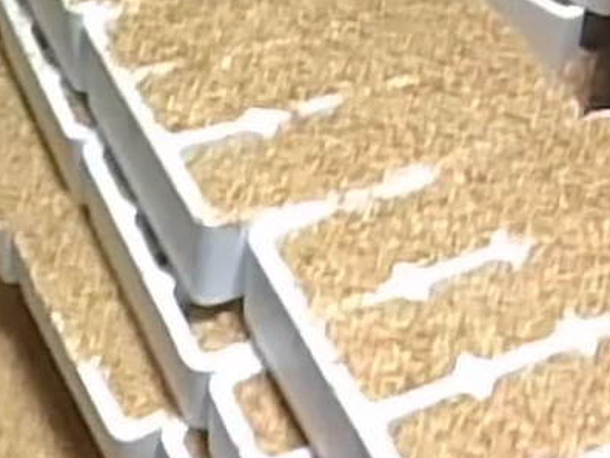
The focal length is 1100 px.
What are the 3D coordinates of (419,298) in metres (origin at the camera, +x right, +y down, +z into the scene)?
(0.056, 0.034, 0.541)

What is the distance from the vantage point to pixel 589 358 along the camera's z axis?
1.730 feet

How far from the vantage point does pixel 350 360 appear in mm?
513

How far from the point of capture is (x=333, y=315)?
1.727 ft

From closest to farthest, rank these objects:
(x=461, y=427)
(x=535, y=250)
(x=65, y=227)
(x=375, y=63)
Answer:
(x=461, y=427)
(x=535, y=250)
(x=375, y=63)
(x=65, y=227)

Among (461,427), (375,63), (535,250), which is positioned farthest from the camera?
(375,63)

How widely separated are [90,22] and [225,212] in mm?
164

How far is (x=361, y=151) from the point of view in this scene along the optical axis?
1.936ft

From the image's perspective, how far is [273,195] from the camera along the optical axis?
1.840 feet

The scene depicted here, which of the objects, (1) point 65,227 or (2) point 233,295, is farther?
(1) point 65,227

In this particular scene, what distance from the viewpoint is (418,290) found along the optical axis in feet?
1.78

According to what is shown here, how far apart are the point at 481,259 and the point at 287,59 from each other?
0.547ft

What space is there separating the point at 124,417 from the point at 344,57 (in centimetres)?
24.9

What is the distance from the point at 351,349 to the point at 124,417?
0.648ft

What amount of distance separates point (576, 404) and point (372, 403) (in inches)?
3.74

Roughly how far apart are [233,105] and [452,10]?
0.519ft

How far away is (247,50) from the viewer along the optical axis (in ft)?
2.08

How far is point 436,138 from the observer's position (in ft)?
1.99

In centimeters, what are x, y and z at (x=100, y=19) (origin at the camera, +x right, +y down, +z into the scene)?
(-12.0, -12.3, 63.6)

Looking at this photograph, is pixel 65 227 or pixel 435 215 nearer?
pixel 435 215

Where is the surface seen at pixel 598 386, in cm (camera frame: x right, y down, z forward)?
(13.6, 7.3, 51.8)

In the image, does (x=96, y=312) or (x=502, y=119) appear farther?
(x=96, y=312)

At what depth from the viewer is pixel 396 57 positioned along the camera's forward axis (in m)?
0.64
